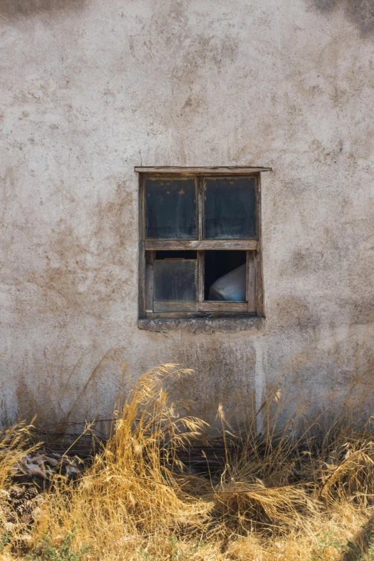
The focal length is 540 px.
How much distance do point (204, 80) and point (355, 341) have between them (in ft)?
7.49

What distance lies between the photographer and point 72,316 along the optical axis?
4.04 m

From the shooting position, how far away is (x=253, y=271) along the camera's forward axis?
425cm

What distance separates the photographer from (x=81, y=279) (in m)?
4.05

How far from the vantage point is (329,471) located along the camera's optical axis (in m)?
3.54

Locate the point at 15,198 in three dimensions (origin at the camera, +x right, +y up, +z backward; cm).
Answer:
(-129, 61, -403)

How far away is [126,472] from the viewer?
3410mm

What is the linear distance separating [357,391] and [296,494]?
100cm

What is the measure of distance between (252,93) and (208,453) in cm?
269

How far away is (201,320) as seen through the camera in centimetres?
407

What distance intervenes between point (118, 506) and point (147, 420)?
786 millimetres

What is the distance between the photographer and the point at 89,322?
4.04 m

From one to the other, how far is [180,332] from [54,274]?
1047 millimetres

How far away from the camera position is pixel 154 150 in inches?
159

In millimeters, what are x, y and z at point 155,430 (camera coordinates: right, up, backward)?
(-234, -1107, -3955)

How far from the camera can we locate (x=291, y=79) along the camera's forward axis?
4051mm

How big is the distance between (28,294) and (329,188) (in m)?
2.41

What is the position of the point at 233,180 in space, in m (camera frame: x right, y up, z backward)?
(0.36, 0.79, -4.21)
